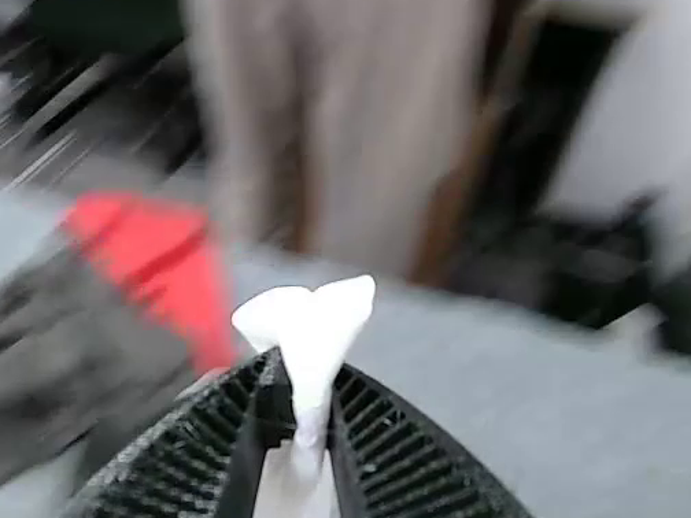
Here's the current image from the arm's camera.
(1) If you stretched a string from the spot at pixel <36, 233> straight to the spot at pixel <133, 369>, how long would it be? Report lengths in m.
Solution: 0.297 metres
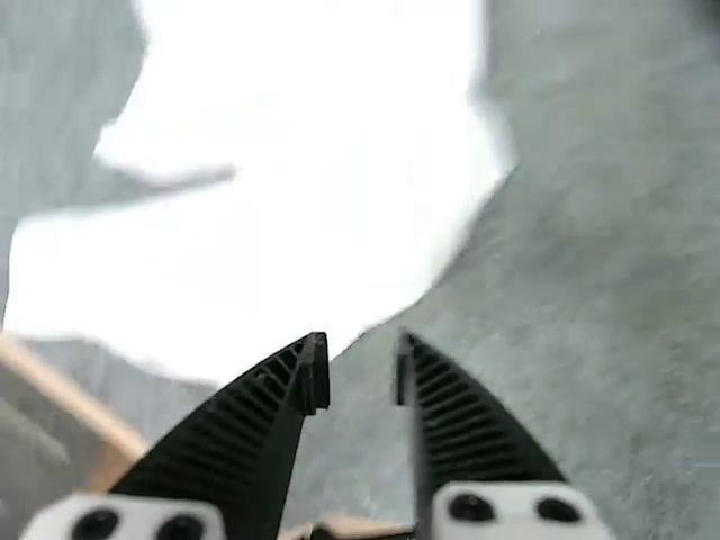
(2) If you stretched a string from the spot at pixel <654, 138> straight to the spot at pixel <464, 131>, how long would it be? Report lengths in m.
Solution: 0.075 metres
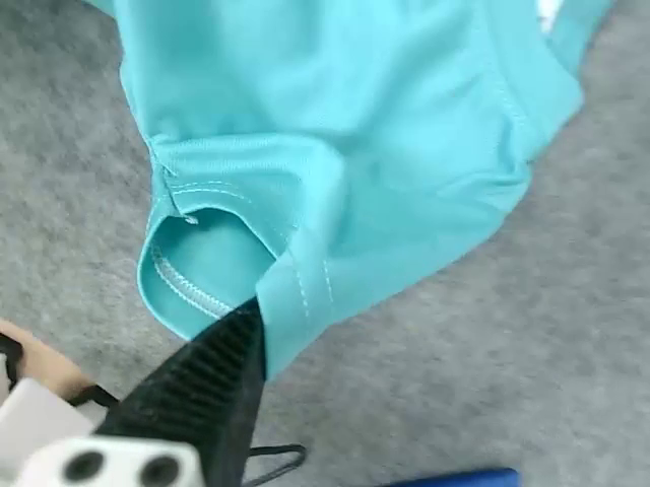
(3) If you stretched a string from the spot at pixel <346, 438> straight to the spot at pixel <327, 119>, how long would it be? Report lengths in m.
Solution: 0.177 metres
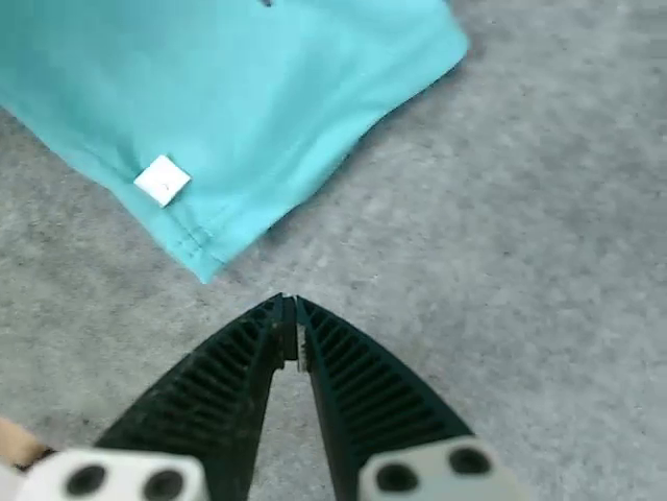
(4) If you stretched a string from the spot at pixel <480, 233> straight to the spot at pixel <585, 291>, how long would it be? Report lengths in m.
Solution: 0.065 metres
